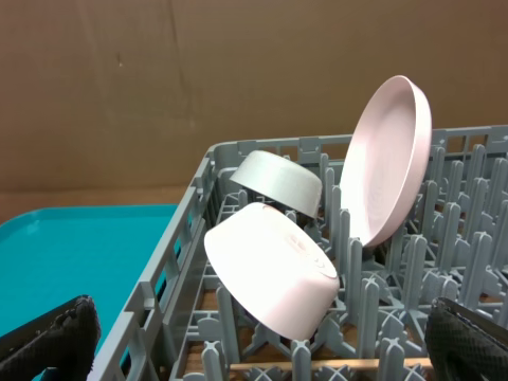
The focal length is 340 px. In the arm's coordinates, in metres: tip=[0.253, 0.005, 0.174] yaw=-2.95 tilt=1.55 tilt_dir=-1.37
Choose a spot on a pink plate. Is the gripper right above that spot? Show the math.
Pink plate: at (388, 148)
Spot straight below the gripper: below the image
Error right in the image ~ 0.134 m
Error up in the image ~ 0.290 m
Image right, in the arm's axes = (cos(yaw), sin(yaw)) = (cos(-2.95), sin(-2.95)) = (-0.982, -0.190)
Image up, in the arm's axes = (-sin(yaw), cos(yaw)) = (0.190, -0.982)
Move = error right * image right + error up * image up = 0.134 * (-0.982, -0.190) + 0.290 * (0.190, -0.982) = (-0.076, -0.310) m
New position = tip + move = (0.253, 0.005) + (-0.076, -0.310) = (0.177, -0.305) m
Distance to move = sqrt((-0.076)**2 + (-0.310)**2) = 0.319 m
Lined up (within 0.02 m)? 0.319 >= 0.02, so no
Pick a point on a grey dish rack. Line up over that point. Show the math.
Grey dish rack: at (504, 259)
Spot straight below the gripper: below the image
Error right in the image ~ 0.239 m
Error up in the image ~ 0.218 m
Image right, in the arm's axes = (cos(yaw), sin(yaw)) = (cos(-2.95), sin(-2.95)) = (-0.982, -0.190)
Image up, in the arm's axes = (-sin(yaw), cos(yaw)) = (0.190, -0.982)
Move = error right * image right + error up * image up = 0.239 * (-0.982, -0.190) + 0.218 * (0.190, -0.982) = (-0.193, -0.259) m
New position = tip + move = (0.253, 0.005) + (-0.193, -0.259) = (0.060, -0.254) m
Distance to move = sqrt((-0.193)**2 + (-0.259)**2) = 0.323 m
Lined up to begin with (within 0.02 m)? 0.323 >= 0.02, so no
